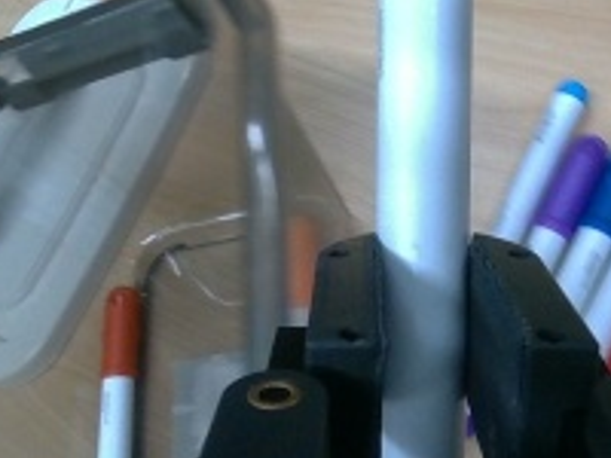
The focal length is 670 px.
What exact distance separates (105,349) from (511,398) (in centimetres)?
28.0

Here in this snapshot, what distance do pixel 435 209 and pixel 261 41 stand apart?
127 millimetres

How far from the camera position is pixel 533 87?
307mm

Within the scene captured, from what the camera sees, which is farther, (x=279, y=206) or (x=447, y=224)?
(x=279, y=206)

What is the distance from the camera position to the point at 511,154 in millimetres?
298

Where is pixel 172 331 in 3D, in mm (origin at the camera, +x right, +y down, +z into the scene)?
(-65, 51, 333)

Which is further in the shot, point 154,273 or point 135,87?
point 135,87

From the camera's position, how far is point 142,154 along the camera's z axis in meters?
0.387

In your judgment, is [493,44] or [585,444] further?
[493,44]

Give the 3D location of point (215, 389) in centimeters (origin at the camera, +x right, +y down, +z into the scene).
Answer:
(-4.1, 7.5, 31.0)

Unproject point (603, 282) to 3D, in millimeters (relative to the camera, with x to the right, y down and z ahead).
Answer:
(114, 20, 245)

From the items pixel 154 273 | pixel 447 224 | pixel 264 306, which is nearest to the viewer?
pixel 447 224

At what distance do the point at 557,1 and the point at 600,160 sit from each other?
10.0 centimetres

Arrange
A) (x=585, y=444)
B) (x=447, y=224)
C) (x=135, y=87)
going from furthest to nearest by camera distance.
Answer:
(x=135, y=87) → (x=447, y=224) → (x=585, y=444)

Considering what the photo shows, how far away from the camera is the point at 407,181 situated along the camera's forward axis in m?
0.097

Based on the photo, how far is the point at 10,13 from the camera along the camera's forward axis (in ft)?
1.664

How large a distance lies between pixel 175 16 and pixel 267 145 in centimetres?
8.0

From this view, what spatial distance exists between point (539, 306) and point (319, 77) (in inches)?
11.69

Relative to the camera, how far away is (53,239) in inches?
15.16

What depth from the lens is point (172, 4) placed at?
238 mm

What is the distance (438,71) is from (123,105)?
34.2cm

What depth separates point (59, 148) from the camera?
415mm

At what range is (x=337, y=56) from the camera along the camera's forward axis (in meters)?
0.364
